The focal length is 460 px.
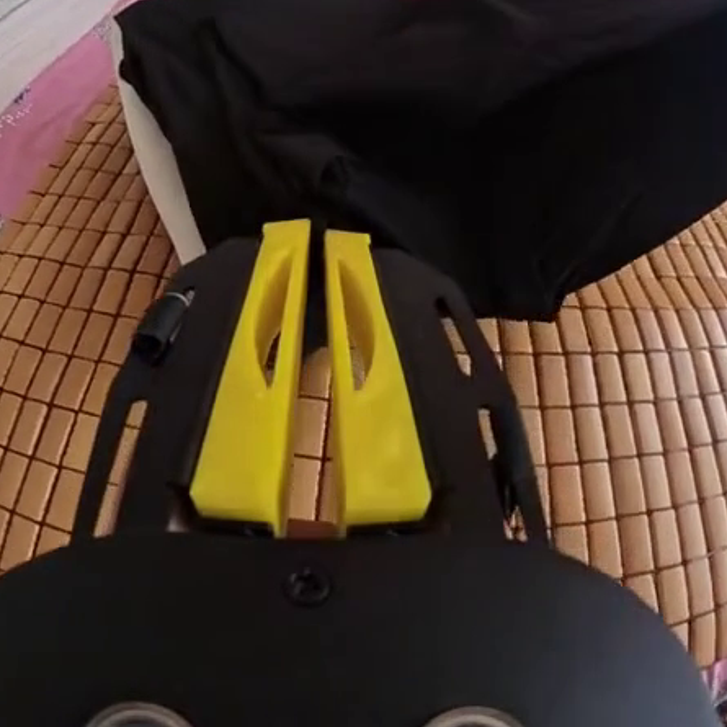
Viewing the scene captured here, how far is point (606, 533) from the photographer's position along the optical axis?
304mm

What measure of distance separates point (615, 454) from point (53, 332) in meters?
0.46

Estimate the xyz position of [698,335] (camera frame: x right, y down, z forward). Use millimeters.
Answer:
(319, -4, 382)

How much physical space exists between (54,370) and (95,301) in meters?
0.07

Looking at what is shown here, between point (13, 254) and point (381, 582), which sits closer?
point (381, 582)

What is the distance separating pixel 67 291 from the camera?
0.35 meters

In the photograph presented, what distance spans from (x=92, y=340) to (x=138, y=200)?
0.523 feet

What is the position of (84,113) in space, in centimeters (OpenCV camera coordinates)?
(-36.5, -30.0, 45.9)

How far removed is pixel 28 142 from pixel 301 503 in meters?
0.53

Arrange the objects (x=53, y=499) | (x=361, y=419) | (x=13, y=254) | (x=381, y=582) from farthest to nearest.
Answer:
1. (x=13, y=254)
2. (x=53, y=499)
3. (x=361, y=419)
4. (x=381, y=582)

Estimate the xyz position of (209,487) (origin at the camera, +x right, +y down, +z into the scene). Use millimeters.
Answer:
(-23, 20, 69)

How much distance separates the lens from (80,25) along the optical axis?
545 millimetres

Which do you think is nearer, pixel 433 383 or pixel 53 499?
pixel 433 383

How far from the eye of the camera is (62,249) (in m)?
0.37

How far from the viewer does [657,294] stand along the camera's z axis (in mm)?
400

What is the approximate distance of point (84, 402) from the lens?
12.28 inches

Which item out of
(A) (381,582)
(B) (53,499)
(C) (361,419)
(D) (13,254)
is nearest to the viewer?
(A) (381,582)

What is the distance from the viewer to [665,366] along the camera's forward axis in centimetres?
36.5

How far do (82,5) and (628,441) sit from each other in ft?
3.23

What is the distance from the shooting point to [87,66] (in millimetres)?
509

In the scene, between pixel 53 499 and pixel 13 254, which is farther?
pixel 13 254

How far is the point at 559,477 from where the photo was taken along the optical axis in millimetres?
321
